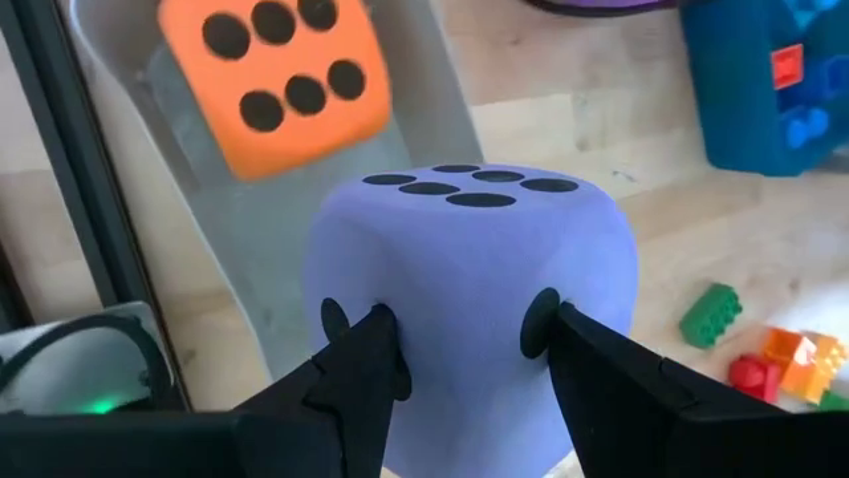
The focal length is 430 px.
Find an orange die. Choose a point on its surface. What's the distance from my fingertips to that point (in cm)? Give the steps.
Where the fingertips would meet: pixel (467, 318), depth ≈ 11.0 cm
Orange die: pixel (281, 59), depth ≈ 16.4 cm
Ahead = object depth - fingertip depth = 16.4 - 11.0 = 5.4 cm
Right of the fingertips ≈ -6.6 cm
Down from the fingertips ≈ -9.0 cm
Distance = √(ahead² + right² + down²) = √(5.4² + (-6.6)² + (-9.0)²) = 12.4 cm
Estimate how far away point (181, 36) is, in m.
0.15
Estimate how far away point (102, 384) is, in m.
0.20
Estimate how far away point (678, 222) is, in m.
0.40
